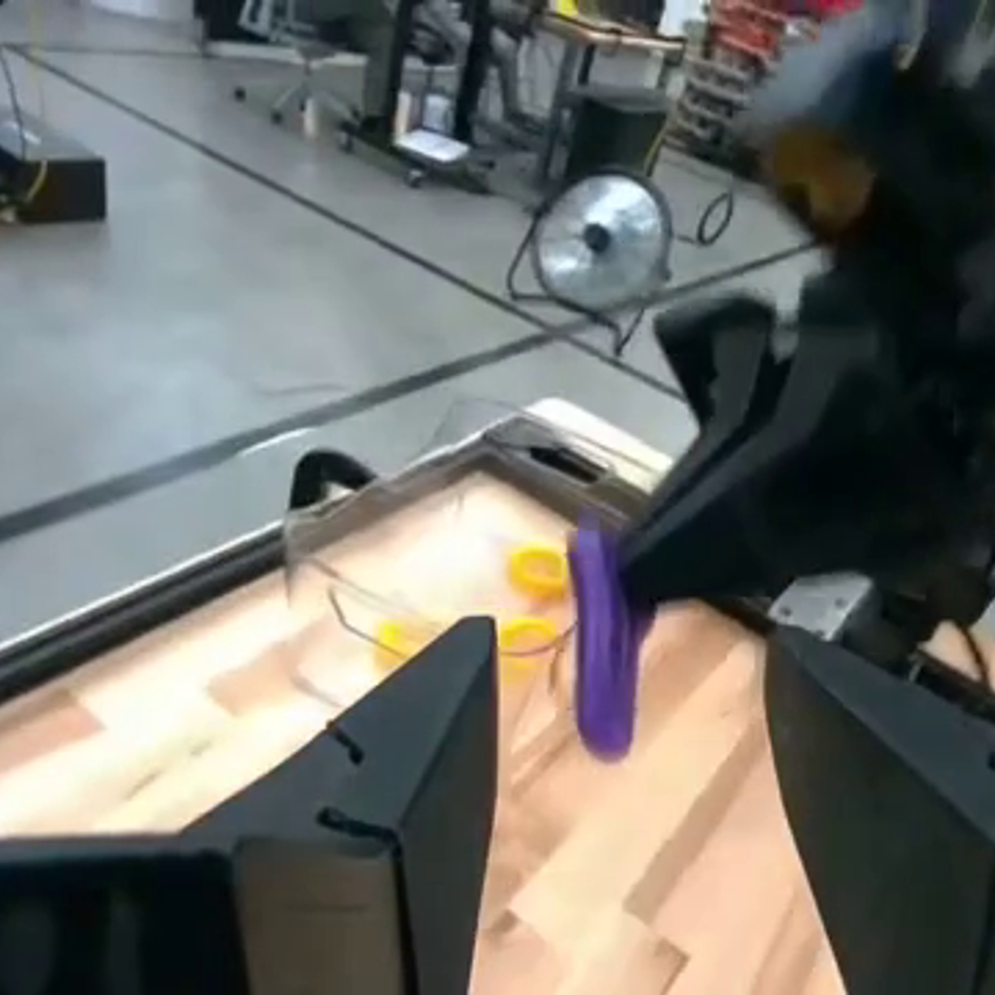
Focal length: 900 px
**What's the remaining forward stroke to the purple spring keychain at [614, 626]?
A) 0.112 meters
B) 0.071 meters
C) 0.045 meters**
B)

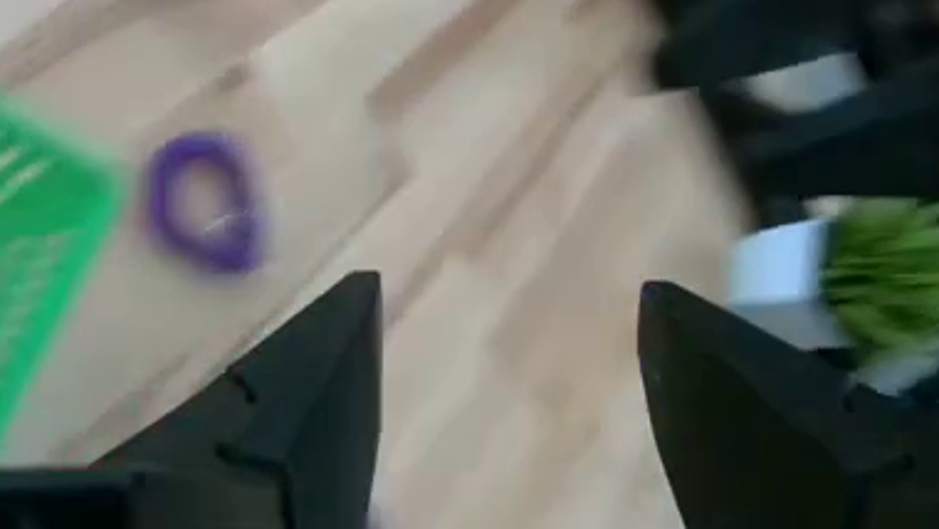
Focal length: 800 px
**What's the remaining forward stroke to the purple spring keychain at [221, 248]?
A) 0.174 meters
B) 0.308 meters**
A)

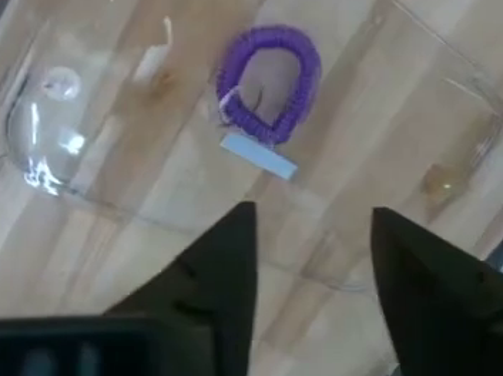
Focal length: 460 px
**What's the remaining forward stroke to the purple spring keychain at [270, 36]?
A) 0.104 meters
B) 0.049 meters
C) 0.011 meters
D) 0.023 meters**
A)

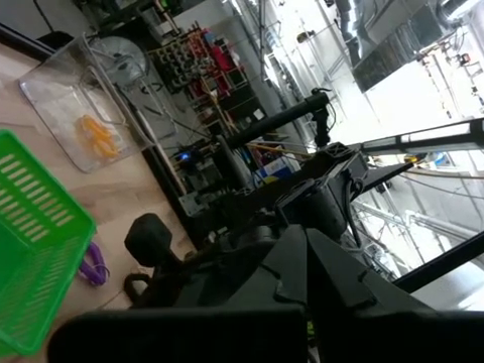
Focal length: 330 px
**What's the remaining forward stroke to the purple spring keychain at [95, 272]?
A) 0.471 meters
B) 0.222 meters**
B)

